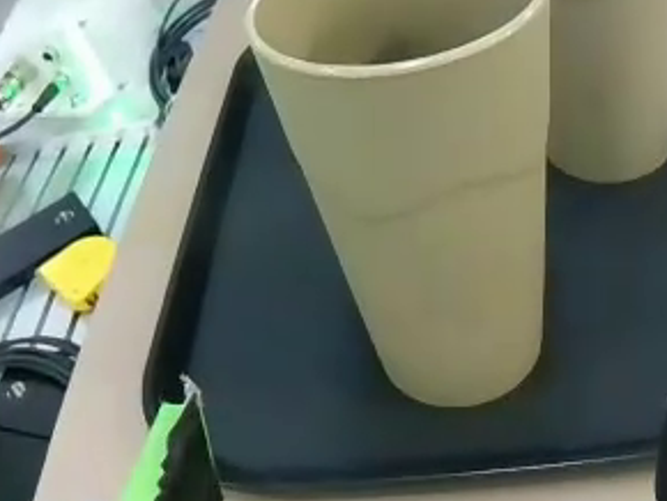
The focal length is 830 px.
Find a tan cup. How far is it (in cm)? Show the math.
Location: (382, 8)
Edge pixels: (302, 166), (543, 166)
Size in pixels = 543 − 302 = 241 px
Physical size ≈ 7.0 cm
Depth = focal length × physical size / size in pixels = 830 × 7.0 / 241 = 24.1 cm
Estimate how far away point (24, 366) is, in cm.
53.0
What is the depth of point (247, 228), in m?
0.398
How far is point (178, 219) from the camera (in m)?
0.409
